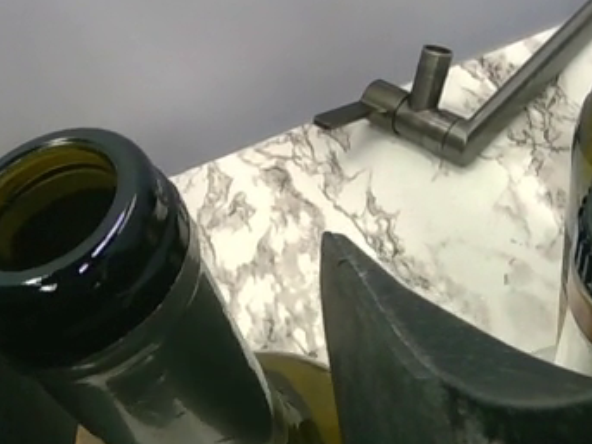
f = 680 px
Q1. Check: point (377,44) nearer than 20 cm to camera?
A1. no

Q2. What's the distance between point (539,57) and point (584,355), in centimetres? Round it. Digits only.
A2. 37

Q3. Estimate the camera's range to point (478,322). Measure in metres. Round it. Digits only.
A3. 0.37

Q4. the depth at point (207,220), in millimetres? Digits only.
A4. 464

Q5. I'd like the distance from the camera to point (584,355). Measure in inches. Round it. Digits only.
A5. 5

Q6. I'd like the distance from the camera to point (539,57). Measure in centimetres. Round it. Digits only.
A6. 45

